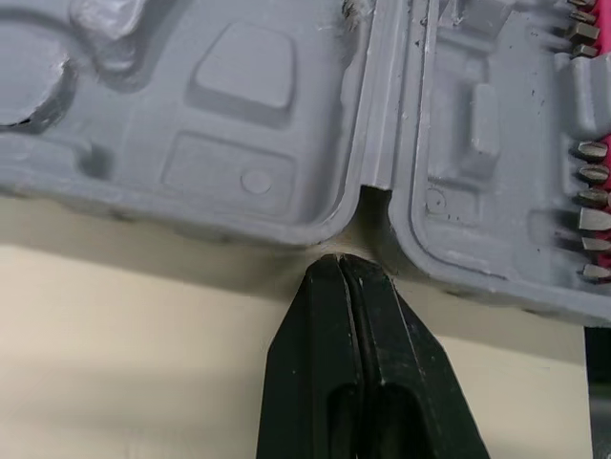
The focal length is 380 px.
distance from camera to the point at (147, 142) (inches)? 3.6 in
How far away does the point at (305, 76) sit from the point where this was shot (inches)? 4.1 in
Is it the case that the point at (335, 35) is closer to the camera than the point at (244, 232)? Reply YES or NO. NO
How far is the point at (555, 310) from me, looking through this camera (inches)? 3.6 in
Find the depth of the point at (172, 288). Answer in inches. 3.5 in
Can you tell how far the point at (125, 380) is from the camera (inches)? 3.2 in
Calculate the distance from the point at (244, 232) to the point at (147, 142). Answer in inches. 1.5 in
